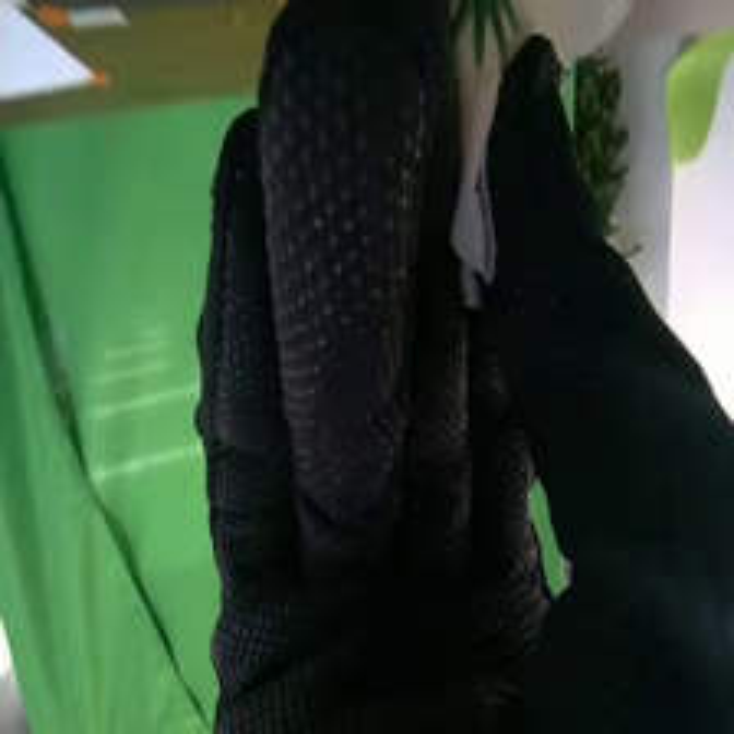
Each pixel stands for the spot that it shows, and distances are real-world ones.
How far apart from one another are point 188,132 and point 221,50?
0.946 meters

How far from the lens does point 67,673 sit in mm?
1157

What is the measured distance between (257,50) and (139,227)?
39.34 inches

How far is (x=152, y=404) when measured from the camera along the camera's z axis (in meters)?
1.124

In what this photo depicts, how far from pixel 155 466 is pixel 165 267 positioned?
13.95 inches

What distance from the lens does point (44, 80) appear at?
222 mm

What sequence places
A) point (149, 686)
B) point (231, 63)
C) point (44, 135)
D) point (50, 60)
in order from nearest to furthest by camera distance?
point (50, 60) < point (231, 63) < point (44, 135) < point (149, 686)

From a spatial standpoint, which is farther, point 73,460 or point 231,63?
point 73,460

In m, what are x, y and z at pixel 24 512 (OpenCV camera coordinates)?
(-1.016, 0.245, 1.078)

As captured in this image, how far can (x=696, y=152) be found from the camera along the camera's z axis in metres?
2.216

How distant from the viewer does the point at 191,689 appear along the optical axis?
4.194 ft

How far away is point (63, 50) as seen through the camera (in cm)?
19.9

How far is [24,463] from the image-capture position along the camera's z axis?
1.065 meters

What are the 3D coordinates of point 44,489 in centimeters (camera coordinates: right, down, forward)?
(-95.2, 20.6, 107.0)

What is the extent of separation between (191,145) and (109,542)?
0.724m

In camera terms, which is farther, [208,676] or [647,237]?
[647,237]

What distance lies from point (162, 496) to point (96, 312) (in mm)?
362

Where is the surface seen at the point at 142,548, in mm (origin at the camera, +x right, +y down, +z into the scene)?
(-727, 331, 1171)

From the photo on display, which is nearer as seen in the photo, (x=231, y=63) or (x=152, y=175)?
(x=231, y=63)

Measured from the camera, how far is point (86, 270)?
1.033m

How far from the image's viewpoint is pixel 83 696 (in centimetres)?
116.4

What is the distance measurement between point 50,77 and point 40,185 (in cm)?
105.4

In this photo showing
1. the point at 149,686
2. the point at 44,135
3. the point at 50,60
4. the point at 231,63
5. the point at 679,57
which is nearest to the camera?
the point at 50,60
